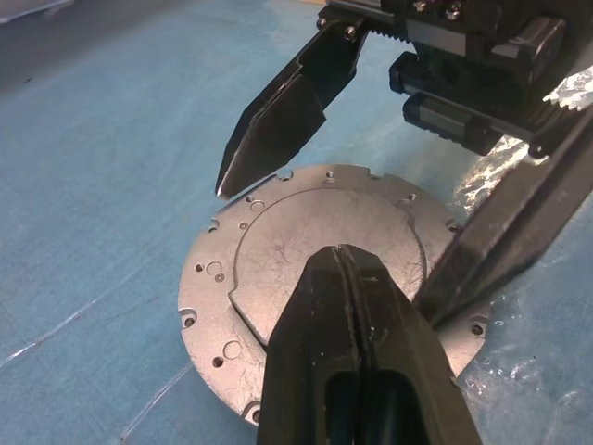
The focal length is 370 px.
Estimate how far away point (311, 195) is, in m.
0.13
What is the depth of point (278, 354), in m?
0.06
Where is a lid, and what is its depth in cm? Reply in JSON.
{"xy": [279, 251], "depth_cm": 11.4}
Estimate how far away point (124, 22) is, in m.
0.38
